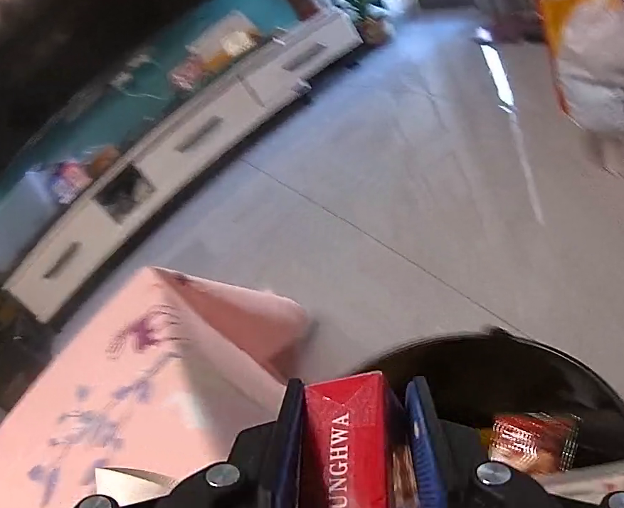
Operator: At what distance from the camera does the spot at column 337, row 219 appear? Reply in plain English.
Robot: 119.7 centimetres or so.
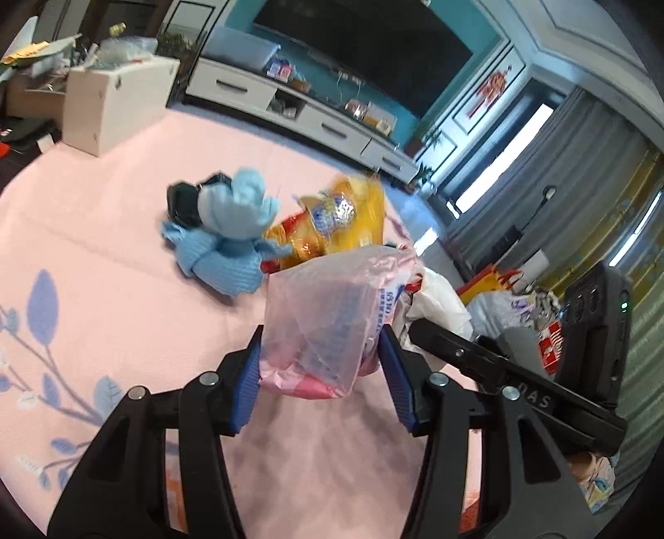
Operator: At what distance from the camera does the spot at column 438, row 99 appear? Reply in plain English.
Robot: 177.6 centimetres or so.
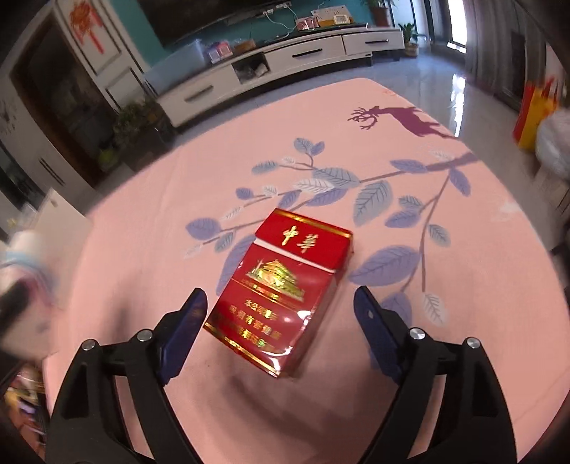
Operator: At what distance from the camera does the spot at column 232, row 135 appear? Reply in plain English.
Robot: 27.0 centimetres or so.
